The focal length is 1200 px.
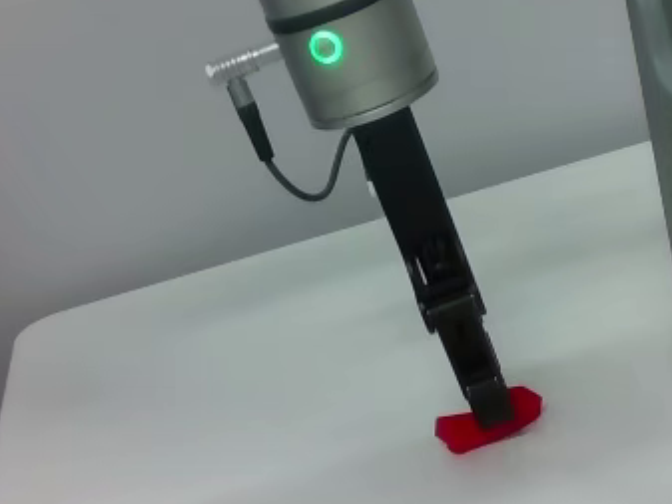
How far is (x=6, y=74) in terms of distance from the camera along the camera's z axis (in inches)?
30.40

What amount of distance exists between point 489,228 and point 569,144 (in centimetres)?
14.7

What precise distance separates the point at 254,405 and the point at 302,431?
1.75 inches

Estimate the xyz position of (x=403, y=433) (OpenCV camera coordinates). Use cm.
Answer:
(3.1, 8.3, 55.8)

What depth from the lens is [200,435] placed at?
60.4 centimetres

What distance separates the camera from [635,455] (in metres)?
0.498

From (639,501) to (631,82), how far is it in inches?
17.36

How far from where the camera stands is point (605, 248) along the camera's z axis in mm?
678

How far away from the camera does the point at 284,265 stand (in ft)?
2.522

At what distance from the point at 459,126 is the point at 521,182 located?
0.224 feet

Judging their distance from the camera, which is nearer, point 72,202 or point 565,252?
point 565,252

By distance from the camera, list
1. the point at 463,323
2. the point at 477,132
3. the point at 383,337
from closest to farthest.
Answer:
the point at 463,323
the point at 383,337
the point at 477,132

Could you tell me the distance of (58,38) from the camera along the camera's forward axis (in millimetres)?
770

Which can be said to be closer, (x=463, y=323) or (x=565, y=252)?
(x=463, y=323)

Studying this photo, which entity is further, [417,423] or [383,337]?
[383,337]

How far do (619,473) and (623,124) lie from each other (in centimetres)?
41.8

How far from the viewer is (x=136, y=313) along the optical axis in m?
0.760

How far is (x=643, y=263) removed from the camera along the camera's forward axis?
64.9cm

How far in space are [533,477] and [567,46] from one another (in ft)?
1.350

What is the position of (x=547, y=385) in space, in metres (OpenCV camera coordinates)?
(0.098, 0.062, 0.563)

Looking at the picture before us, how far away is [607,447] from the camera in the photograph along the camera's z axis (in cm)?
50.9

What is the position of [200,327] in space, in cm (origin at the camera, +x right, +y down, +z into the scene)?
(-8.0, 4.5, 71.8)

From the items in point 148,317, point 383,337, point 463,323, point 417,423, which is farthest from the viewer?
point 148,317
